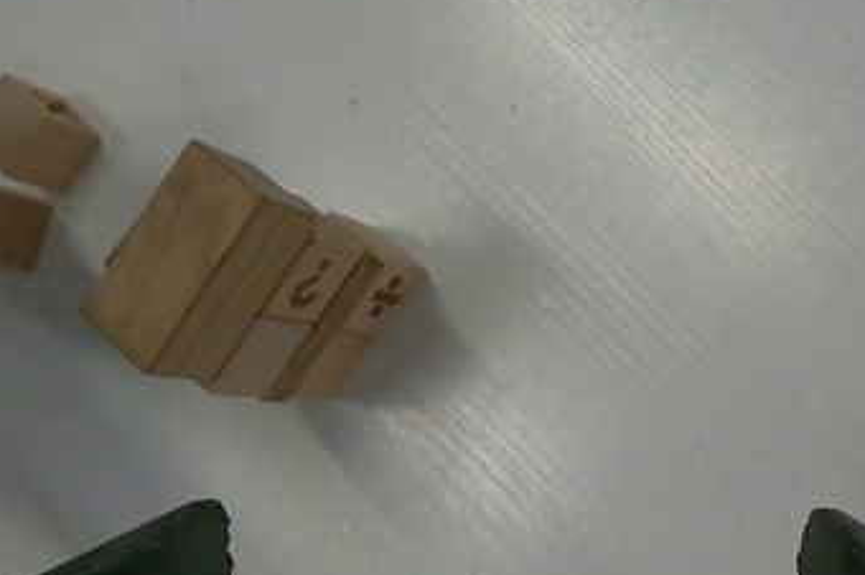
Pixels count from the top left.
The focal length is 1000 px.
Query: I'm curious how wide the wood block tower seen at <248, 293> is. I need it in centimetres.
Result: 6 cm
